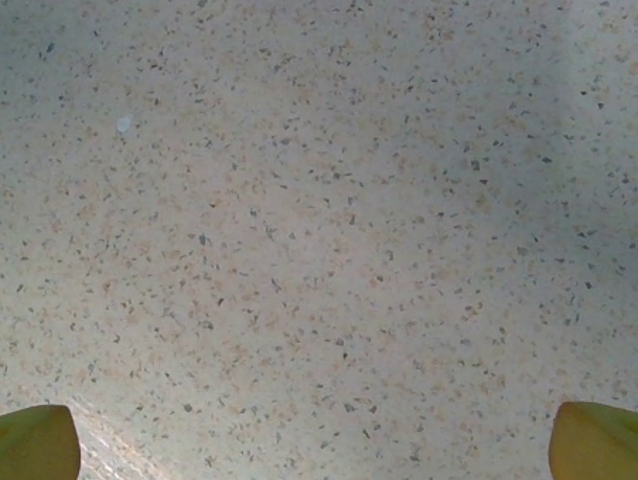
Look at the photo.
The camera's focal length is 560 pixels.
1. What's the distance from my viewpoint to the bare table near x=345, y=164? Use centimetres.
24.4cm.
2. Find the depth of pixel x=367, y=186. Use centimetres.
24.1cm.
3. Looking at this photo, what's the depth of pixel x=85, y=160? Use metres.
0.268m.
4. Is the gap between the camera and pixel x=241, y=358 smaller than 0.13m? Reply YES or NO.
NO.
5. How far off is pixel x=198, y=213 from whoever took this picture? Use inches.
10.0in.
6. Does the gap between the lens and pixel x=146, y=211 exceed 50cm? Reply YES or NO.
NO.
